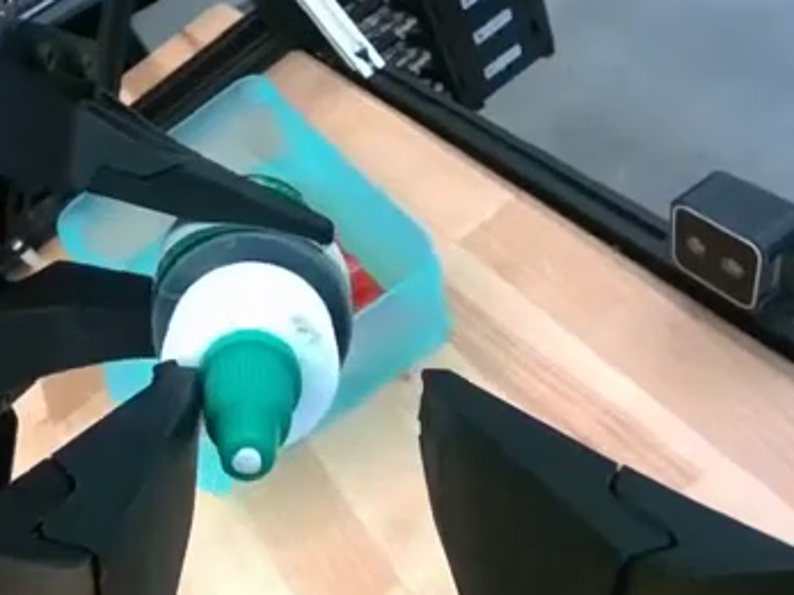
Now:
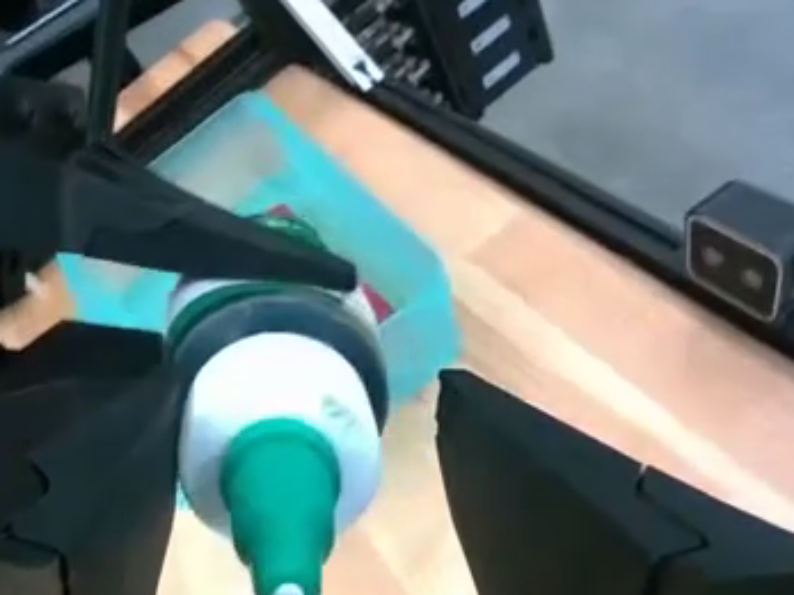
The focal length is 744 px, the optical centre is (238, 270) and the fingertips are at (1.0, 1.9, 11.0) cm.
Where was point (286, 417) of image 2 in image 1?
[257, 330]
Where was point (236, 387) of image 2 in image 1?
[214, 304]
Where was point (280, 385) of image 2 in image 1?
[254, 304]
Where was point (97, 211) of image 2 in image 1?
[103, 153]
